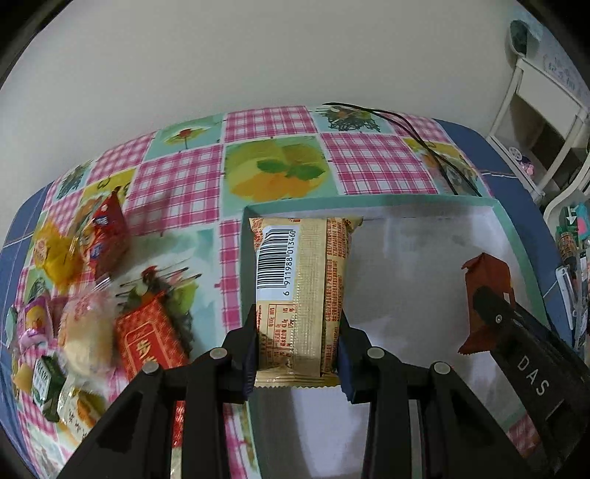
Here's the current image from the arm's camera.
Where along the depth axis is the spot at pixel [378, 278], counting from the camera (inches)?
The camera is 6.9 inches from the spot at pixel [378, 278].
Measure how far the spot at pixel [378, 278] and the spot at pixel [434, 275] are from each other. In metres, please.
Estimated: 0.058 metres.
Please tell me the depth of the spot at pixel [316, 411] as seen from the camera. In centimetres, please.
12.7 centimetres, roughly.
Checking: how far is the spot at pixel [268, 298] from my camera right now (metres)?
It's 0.101 metres away.
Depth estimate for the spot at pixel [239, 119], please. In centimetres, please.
It's about 28.6 centimetres away.
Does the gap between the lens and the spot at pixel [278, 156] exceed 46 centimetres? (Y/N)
N
